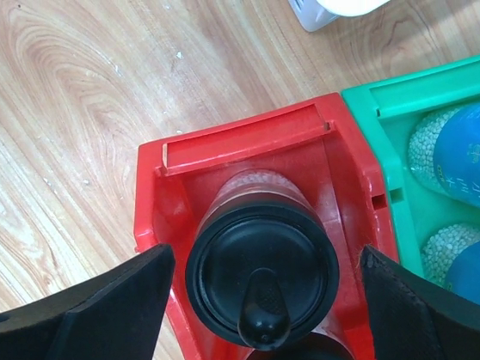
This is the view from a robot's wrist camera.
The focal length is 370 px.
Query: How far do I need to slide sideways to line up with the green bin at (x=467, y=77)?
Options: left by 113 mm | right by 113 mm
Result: right by 113 mm
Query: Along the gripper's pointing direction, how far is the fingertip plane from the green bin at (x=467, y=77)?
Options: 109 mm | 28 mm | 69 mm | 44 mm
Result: 109 mm
